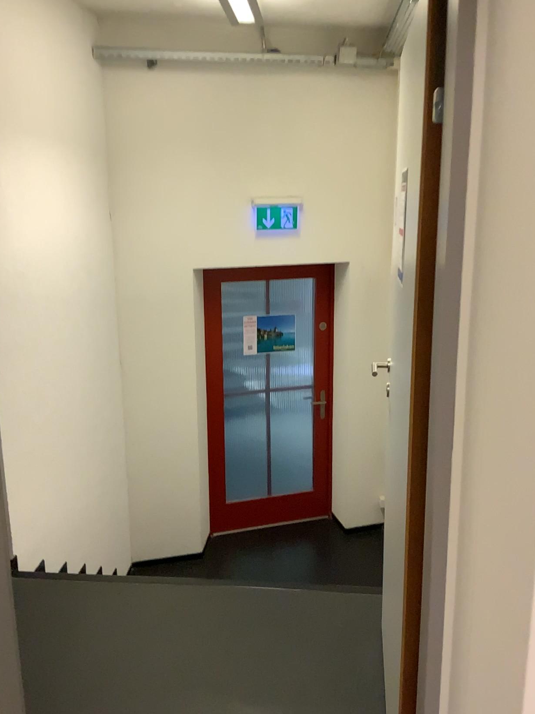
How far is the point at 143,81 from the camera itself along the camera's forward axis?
4.21 metres

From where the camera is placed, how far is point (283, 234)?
15.5 feet

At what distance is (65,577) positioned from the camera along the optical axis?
9.43 ft

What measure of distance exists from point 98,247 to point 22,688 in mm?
2560

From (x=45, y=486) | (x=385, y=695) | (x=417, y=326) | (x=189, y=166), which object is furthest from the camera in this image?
(x=189, y=166)

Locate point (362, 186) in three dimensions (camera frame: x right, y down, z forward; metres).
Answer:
(0.66, -1.19, 4.80)

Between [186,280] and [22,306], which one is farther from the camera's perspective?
[186,280]

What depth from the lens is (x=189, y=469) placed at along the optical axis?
4.91 meters

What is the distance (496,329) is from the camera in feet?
3.39

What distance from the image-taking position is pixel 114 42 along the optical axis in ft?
13.5

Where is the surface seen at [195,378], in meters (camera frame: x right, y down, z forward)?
(-0.49, 0.15, 4.78)

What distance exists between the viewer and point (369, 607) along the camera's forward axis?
105 inches

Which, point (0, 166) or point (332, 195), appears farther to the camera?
point (332, 195)

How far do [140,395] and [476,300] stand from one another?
3.72 meters

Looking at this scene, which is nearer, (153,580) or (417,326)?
(417,326)

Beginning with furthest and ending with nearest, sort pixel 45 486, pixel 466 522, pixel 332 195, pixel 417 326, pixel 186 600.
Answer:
pixel 332 195 → pixel 45 486 → pixel 186 600 → pixel 417 326 → pixel 466 522

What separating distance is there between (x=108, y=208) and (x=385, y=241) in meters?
1.94

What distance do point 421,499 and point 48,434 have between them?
2.26m

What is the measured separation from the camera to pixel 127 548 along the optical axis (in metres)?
4.79

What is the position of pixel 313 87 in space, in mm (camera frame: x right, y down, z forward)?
(302, -1772, 4539)

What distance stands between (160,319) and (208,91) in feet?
4.91

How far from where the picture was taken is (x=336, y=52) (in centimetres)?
448

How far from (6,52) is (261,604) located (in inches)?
95.9
